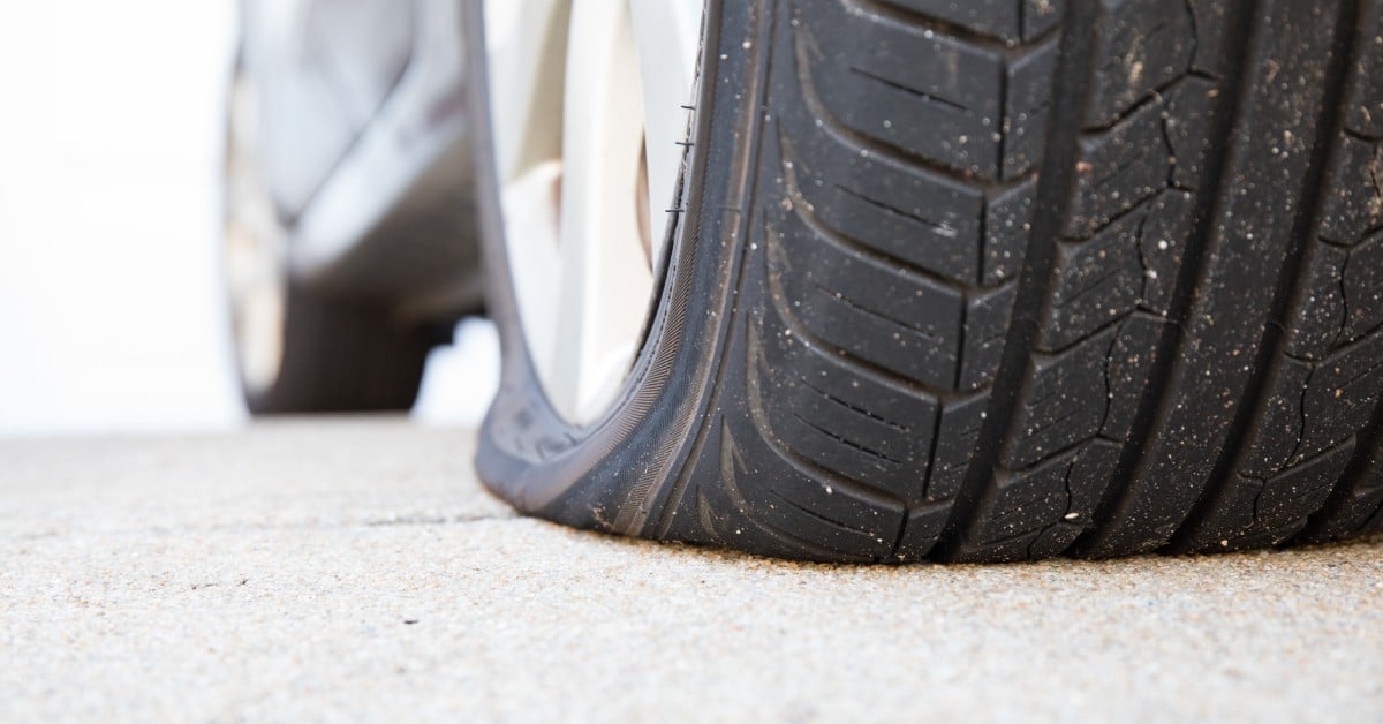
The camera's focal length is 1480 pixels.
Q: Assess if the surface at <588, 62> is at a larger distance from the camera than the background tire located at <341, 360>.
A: No.
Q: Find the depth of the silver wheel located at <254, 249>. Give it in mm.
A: Roughly 1582 mm.
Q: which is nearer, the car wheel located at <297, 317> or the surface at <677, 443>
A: The surface at <677, 443>.
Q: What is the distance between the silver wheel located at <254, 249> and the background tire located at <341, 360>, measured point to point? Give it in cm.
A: Roughly 15.0 cm.
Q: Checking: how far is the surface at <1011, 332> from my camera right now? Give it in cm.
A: Roughly 72.2 cm.
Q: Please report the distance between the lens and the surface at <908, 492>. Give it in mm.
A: Roughly 744 mm.
